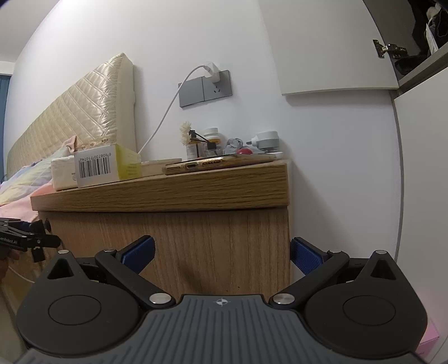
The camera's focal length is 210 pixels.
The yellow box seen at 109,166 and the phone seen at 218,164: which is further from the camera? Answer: the yellow box
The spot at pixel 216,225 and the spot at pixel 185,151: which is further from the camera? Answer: the spot at pixel 185,151
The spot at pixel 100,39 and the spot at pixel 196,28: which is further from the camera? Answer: the spot at pixel 100,39
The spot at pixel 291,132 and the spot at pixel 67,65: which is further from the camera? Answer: the spot at pixel 67,65
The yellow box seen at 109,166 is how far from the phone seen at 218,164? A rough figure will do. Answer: about 12 cm
